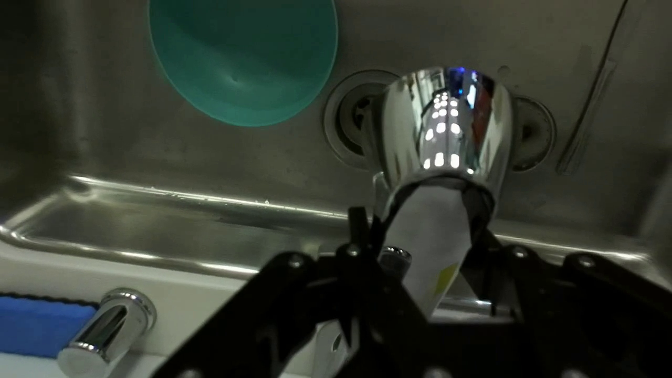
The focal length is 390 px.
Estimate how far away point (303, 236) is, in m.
0.449
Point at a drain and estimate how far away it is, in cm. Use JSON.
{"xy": [363, 85], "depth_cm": 42.9}
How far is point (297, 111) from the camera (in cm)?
37.5
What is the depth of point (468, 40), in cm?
40.6
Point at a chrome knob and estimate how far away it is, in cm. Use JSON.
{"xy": [122, 321], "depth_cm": 34.9}
